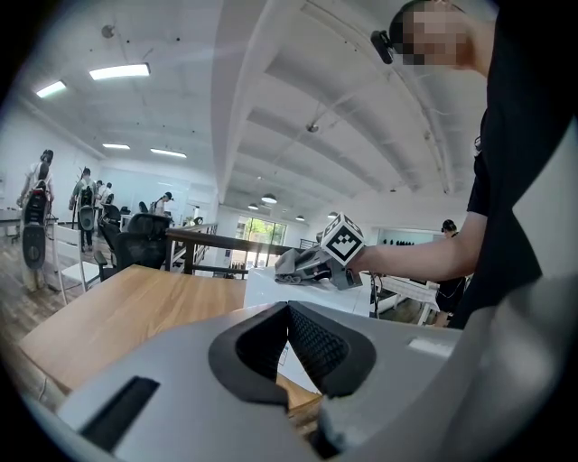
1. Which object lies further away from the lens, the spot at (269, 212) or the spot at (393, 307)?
the spot at (269, 212)
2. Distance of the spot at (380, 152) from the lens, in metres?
about 2.73m
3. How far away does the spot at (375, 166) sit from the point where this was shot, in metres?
about 3.64m
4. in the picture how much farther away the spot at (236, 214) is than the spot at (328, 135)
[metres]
about 2.90m
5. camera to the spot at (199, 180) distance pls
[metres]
about 4.28m
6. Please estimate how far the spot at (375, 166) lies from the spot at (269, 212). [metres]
about 4.49m
